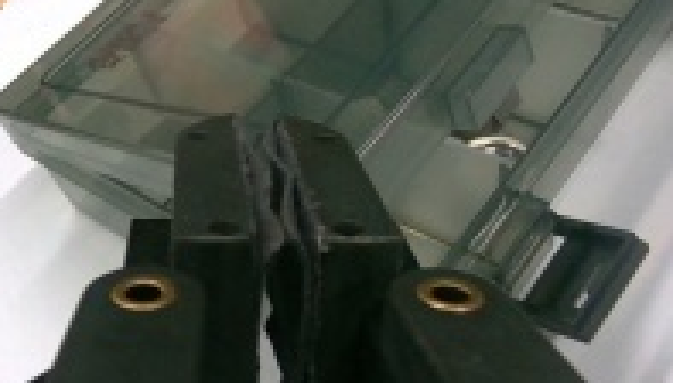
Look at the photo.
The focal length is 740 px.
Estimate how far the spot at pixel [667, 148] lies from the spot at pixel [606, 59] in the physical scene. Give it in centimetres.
It's about 4.5 cm.
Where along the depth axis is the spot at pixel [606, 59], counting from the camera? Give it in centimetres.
It's 18.6 cm away.
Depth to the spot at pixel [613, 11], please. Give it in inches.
The depth is 7.8 in.
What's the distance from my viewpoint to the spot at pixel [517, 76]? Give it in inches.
Around 7.8 in.
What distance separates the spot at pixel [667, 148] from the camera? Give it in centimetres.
It's roughly 21.7 cm from the lens.
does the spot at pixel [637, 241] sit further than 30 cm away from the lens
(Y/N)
N
